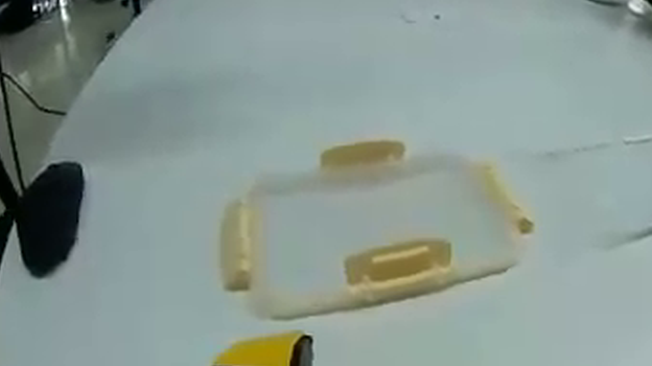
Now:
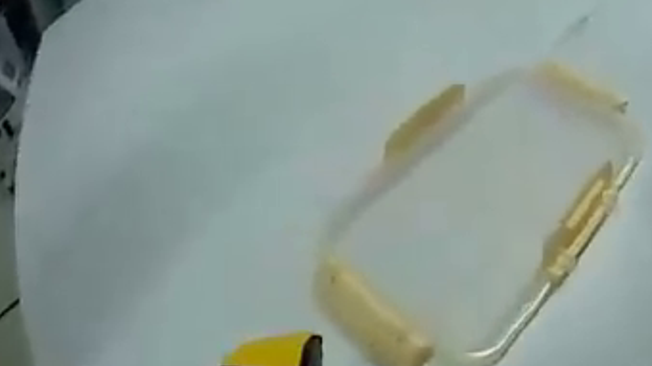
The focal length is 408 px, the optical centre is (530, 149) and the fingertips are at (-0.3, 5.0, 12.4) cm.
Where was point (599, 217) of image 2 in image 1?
[427, 281]
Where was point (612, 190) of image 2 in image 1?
[453, 270]
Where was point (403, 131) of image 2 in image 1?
[339, 152]
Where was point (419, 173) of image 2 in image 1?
[344, 192]
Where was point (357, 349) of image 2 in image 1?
[218, 255]
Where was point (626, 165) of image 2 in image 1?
[488, 266]
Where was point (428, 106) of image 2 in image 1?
[366, 144]
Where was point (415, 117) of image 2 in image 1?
[352, 147]
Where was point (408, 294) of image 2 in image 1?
[269, 248]
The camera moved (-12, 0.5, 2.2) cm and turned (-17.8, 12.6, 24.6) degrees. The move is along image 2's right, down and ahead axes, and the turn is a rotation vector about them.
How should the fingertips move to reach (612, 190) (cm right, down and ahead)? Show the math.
Same point in image 1: (453, 270)
Lens distortion: small
Corrected for the turn = (453, 270) rotated by (17.8, -12.6, -24.6) degrees = (396, 186)
Shift in x = 396 - 612 = -216 px
Pixels from centre = 396 - 530 = -134 px
Depth = (focal length * move right - pixels from centre * move ahead) / shift = (408 * (-12) - (-134) * 2.2) / (-216) = (-4896 - (-294.8)) / (-216) = -4601.2 / (-216) = 21.3 cm
Right of the camera = (x - centre x) * depth / focal length = (612 - 530) * 21.3 / 408 = 4.3 cm
Down from the camera = (y - centre y) * depth / focal length = (190 - 149) * 21.3 / 408 = 2.1 cm
Offset = (right, down, depth) - fingertips = (4.3, 2.1, 21.3) - (-0.3, 5.0, 12.4) = (4.6, -2.9, 8.9) cm
If I closed now, would that point be between the fingertips? no
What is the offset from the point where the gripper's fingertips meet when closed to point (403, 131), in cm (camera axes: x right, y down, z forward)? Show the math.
Same point in image 1: (339, 152)
Lens distortion: too large to triangulate
Depth by eye ~ 19.6 cm
Right of the camera ~ -6.3 cm
Down from the camera ~ -0.9 cm
Offset = (right, down, depth) - fingertips = (-6.3, -0.9, 19.6) - (-0.3, 5.0, 12.4) = (-6.0, -5.9, 7.2) cm
If I closed now, would that point be between the fingertips? no
